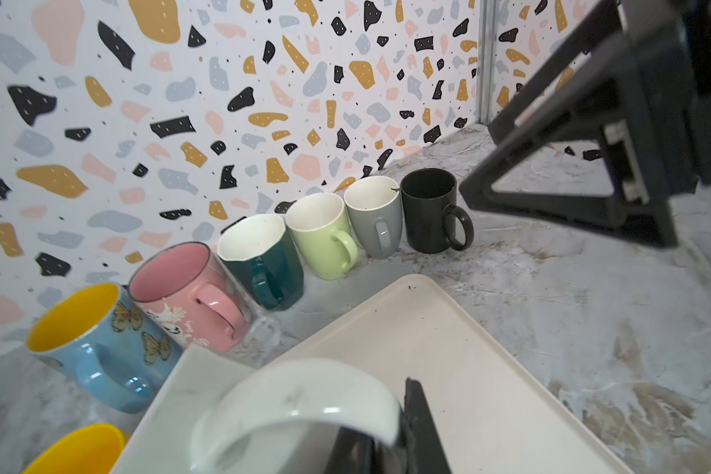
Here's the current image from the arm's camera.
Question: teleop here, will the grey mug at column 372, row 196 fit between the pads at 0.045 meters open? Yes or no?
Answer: No

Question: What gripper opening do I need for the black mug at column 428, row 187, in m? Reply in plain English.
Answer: The physical width of the black mug at column 428, row 187 comes out to 0.079 meters.

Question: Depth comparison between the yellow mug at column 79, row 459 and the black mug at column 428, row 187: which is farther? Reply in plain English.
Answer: Between the black mug at column 428, row 187 and the yellow mug at column 79, row 459, the one that lies farther from the camera is the black mug.

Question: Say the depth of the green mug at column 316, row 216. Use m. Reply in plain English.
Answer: The camera sees the green mug at column 316, row 216 at a depth of 0.441 meters.

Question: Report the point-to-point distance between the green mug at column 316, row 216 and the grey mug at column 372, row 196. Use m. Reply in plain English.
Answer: The vector from the green mug at column 316, row 216 to the grey mug at column 372, row 196 has a length of 0.088 meters.

